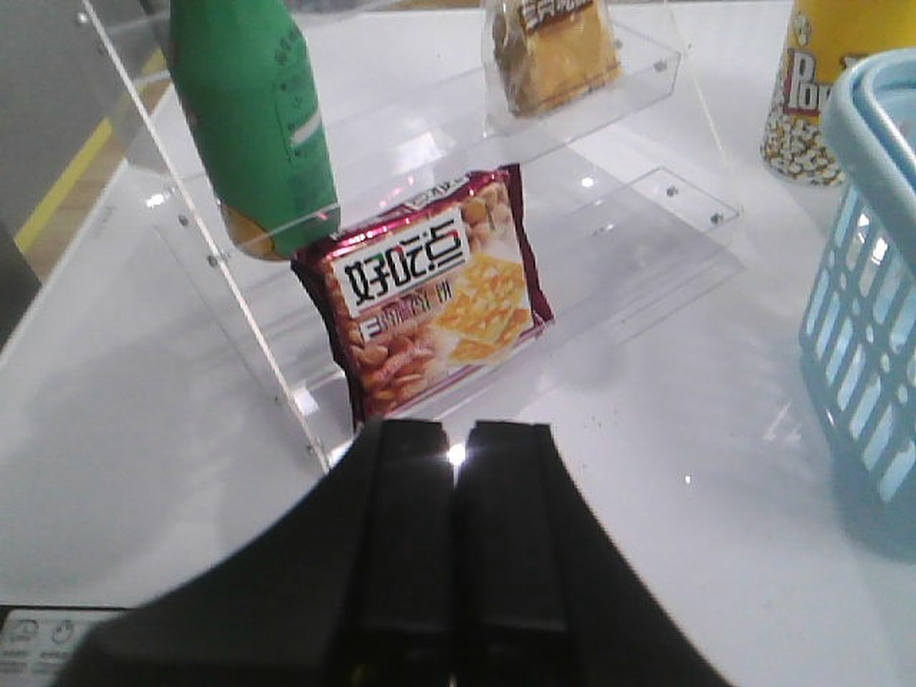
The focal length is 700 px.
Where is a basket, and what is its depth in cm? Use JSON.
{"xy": [856, 337], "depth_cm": 37.2}
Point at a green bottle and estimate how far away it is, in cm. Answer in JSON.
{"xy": [244, 79], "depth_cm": 32.1}
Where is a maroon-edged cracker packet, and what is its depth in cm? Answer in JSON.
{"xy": [427, 296], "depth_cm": 39.7}
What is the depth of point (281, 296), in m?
0.53
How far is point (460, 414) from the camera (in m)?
0.44
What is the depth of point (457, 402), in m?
0.45
